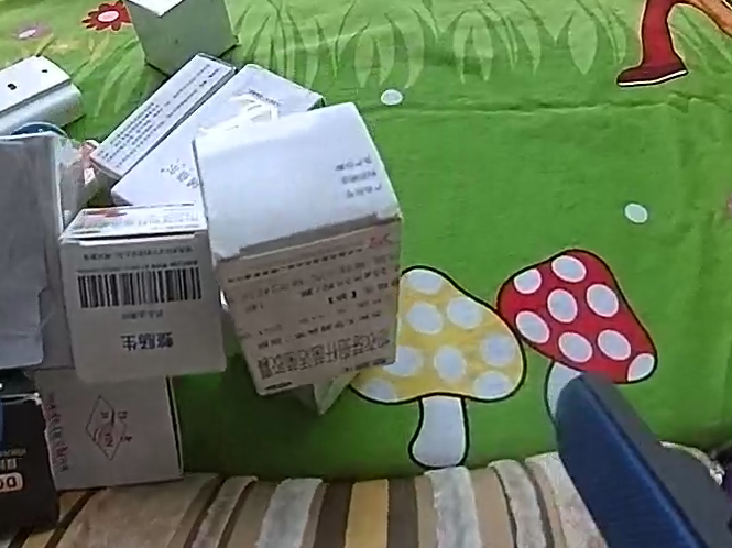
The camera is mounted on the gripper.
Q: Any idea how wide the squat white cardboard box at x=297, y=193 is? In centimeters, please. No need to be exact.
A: Around 4cm.
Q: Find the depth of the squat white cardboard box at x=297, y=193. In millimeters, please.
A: Around 144mm.
